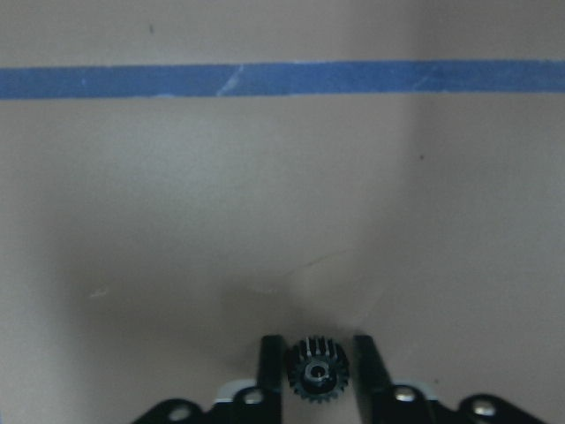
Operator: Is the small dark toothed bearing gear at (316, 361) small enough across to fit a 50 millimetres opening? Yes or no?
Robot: Yes
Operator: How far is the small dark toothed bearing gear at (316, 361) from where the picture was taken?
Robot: The depth is 146 millimetres.
